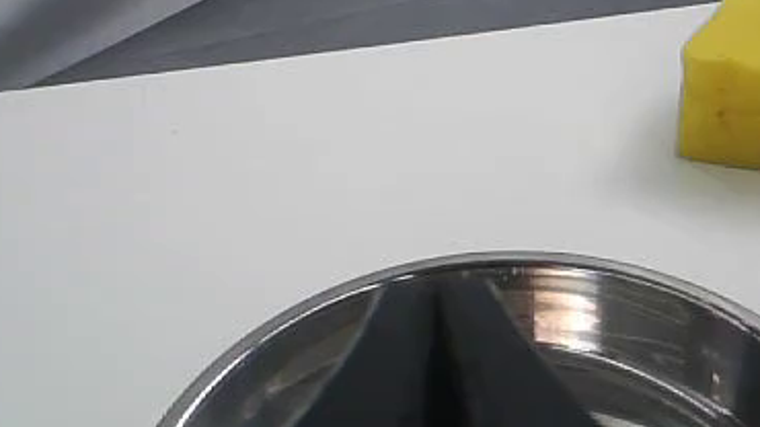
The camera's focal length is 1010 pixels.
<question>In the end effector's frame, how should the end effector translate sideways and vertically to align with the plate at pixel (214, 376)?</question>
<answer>7.6 cm to the left, 13.7 cm down</answer>
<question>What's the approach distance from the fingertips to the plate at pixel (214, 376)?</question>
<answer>20.4 cm</answer>
